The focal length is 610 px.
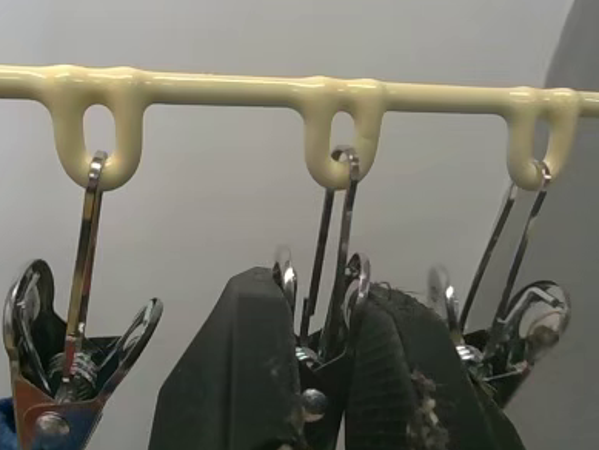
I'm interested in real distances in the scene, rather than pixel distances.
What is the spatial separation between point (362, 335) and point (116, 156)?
0.203 feet

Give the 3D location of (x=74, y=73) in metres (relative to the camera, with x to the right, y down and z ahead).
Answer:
(-0.039, -0.026, 0.104)

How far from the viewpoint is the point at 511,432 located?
70 millimetres

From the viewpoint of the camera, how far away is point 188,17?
1.788 feet

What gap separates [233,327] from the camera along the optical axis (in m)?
0.079

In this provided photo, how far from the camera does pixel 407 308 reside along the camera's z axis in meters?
0.088

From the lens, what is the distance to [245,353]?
0.073m

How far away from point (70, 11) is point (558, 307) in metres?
0.470

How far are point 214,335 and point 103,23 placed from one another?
0.508 m

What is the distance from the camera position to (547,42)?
687mm

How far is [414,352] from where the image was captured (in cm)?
7.7

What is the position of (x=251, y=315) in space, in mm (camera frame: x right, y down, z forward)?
(-7, 12, 82)

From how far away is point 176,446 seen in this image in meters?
0.063

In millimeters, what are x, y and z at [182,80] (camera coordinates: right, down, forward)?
(-21, -26, 110)

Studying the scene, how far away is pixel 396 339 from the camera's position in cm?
7.9

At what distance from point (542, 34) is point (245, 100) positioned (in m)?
0.656
